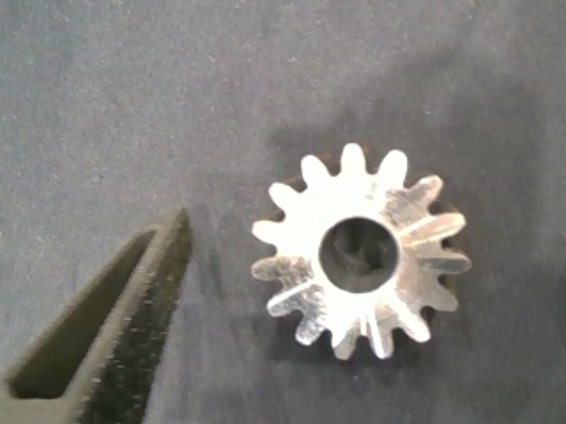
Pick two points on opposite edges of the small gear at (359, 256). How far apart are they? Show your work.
Real span ≈ 3.8 cm
Edge pixels: (355, 145), (363, 334)
Span in the image = sqrt((363 - 355)^2 + (334 - 145)^2) = 189 px
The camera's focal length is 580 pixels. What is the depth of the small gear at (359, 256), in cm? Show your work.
Distance from the camera = focal length * real span / span in the image = 580 * 3.8 / 189 = 11.7 cm
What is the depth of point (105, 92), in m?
0.134
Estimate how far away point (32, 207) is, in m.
0.141
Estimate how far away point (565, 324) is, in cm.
13.6
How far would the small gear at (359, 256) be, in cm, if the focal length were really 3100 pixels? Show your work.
Distance from the camera = focal length * real span / span in the image = 3100 * 3.8 / 189 = 62.3 cm
